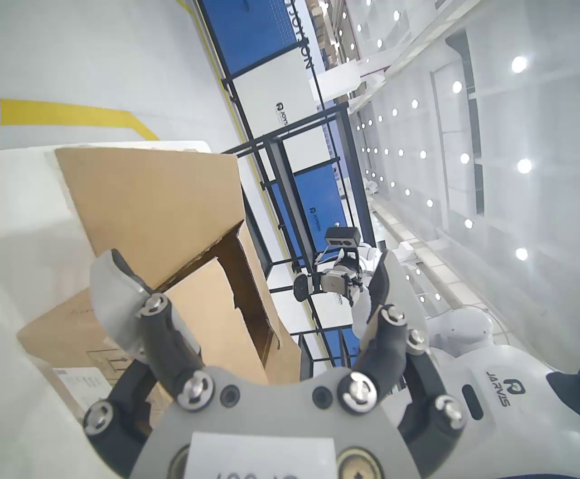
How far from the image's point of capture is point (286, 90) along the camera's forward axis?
2.584m

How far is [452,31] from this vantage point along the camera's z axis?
307.4 centimetres

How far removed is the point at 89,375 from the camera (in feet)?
0.594

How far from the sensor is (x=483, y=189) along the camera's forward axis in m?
3.699

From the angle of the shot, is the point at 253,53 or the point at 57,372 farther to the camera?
the point at 253,53

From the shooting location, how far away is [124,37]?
125.2 cm

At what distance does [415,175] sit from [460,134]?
1279 millimetres

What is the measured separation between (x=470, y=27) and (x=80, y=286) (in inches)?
206.82

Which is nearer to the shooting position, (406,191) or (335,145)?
(335,145)

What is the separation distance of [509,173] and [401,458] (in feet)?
16.126

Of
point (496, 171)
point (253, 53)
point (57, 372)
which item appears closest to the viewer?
point (57, 372)

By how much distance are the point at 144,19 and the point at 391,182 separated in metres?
5.681

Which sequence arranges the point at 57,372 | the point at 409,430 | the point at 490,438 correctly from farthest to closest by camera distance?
the point at 490,438 > the point at 57,372 > the point at 409,430

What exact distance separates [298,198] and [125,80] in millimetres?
1245

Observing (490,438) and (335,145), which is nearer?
(490,438)

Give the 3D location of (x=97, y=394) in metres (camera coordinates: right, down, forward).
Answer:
(-0.168, 0.141, 0.188)

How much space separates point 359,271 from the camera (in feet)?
1.604

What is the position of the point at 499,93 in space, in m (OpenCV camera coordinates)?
(3.297, -2.214, 2.865)

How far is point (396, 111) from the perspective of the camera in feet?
15.658

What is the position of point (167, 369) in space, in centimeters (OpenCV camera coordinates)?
(-3.5, 4.1, 6.8)

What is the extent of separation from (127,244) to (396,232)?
6.162 meters

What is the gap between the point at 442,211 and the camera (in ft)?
14.850

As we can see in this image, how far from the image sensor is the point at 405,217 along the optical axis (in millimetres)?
5359
